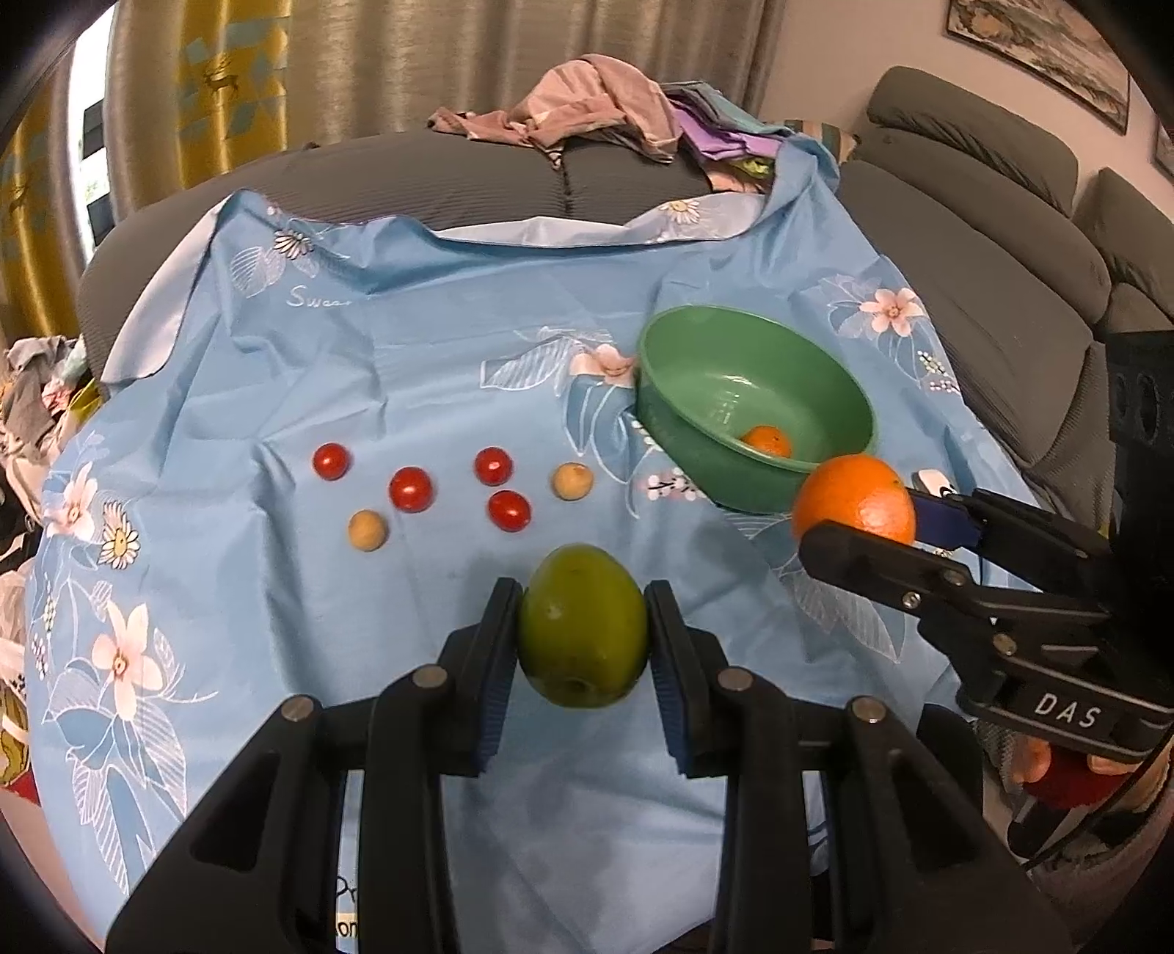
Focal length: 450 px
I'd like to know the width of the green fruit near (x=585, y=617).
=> 1.2 inches
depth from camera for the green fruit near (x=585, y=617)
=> 3.8 inches
